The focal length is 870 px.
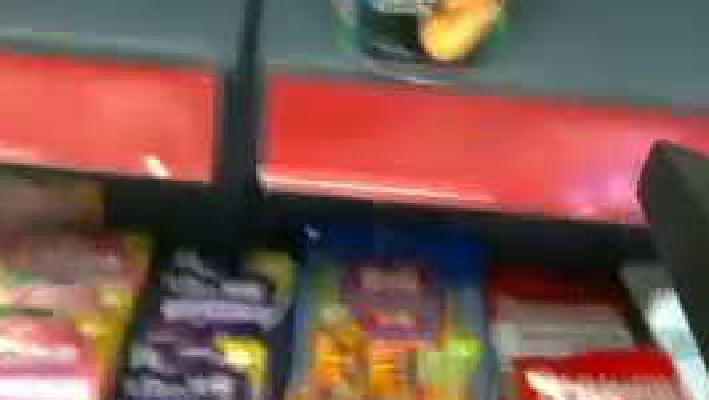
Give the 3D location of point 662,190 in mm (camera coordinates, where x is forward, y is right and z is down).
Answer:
(129, 42, -1)

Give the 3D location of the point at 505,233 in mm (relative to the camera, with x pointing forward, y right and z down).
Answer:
(807, 131, 31)

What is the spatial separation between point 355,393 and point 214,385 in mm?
107

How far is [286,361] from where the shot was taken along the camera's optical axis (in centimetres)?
68.8

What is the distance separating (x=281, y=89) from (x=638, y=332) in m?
0.53

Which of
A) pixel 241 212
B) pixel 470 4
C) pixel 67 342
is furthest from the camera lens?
pixel 241 212

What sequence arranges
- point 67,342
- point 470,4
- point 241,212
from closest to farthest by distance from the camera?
point 470,4 < point 67,342 < point 241,212

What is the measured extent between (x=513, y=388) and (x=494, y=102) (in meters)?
0.42

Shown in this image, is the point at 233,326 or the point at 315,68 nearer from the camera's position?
the point at 315,68

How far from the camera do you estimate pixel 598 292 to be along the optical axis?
788mm

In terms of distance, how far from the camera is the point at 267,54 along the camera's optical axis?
1.041ft

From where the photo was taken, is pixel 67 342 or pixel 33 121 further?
pixel 67 342

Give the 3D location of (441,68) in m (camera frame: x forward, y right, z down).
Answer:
(0.319, 0.030, -0.046)

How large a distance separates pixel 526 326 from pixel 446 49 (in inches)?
18.78

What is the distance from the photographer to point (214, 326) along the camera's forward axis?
2.299 feet

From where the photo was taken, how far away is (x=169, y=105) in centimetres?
31.1

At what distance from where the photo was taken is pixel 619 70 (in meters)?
0.34

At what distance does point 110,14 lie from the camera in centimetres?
32.5

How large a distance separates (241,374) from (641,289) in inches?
13.49

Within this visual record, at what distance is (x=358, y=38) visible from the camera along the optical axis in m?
0.32

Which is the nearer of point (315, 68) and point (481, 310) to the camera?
point (315, 68)

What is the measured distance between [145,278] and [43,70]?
0.45m

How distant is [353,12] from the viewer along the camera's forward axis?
0.32 meters
